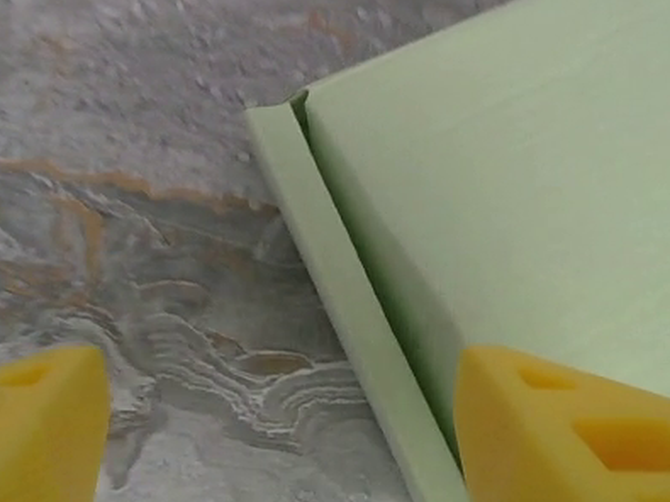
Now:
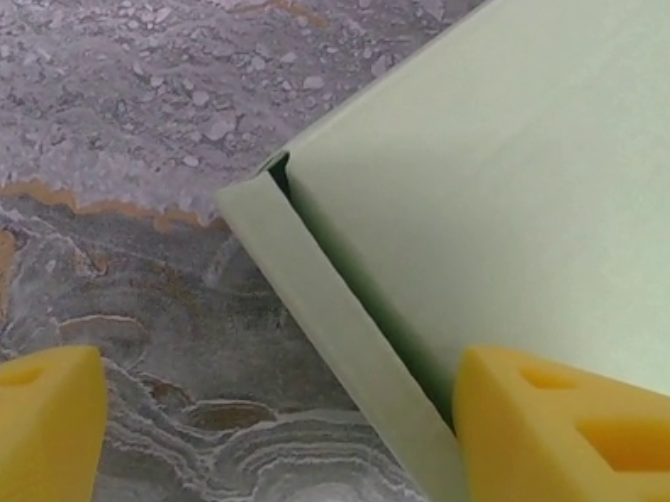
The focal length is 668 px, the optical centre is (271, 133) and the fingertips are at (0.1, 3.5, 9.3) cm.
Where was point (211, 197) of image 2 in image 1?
[258, 184]
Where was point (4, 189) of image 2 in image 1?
[92, 177]
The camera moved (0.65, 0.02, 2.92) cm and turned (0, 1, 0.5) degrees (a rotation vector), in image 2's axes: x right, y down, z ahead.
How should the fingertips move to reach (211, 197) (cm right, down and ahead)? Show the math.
Same point in image 1: (258, 184)
Lens distortion: small
Without the rotation = (258, 184) rotated by (0, -1, -0.5) degrees = (247, 184)
Disparity in x = 247 - 211 = 36 px
Pixels from centre = 247 - 271 = -24 px
Depth = (focal length * move right - pixels from centre * move ahead) / disparity = (668 * 0.65 - (-24) * 2.92) / 36 = (434.2 - (-70.08)) / 36 = 504.28 / 36 = 14.0 cm
Right of the camera = (x - centre x) * depth / focal length = (211 - 271) * 14.0 / 668 = -1.3 cm
Down from the camera = (y - centre y) * depth / focal length = (197 - 133) * 14.0 / 668 = 1.3 cm
Offset = (right, down, depth) - fingertips = (-1.3, 1.3, 14.0) - (0.1, 3.5, 9.3) = (-1.4, -2.2, 4.7) cm
Between the fingers? no
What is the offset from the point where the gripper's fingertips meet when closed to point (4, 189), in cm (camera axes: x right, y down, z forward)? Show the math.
Same point in image 1: (92, 177)
Lens distortion: small
Without the rotation = (92, 177) rotated by (0, -1, -0.5) degrees = (80, 179)
Disparity in x = 80 - 4 = 76 px
Pixels from centre = 80 - 271 = -191 px
Depth = (focal length * move right - pixels from centre * move ahead) / disparity = (668 * 0.65 - (-191) * 2.92) / 76 = (434.2 - (-557.72)) / 76 = 991.92 / 76 = 13.1 cm
Right of the camera = (x - centre x) * depth / focal length = (4 - 271) * 13.1 / 668 = -5.2 cm
Down from the camera = (y - centre y) * depth / focal length = (189 - 133) * 13.1 / 668 = 1.1 cm
Offset = (right, down, depth) - fingertips = (-5.2, 1.1, 13.1) - (0.1, 3.5, 9.3) = (-5.3, -2.4, 3.8) cm
Between the fingers? no
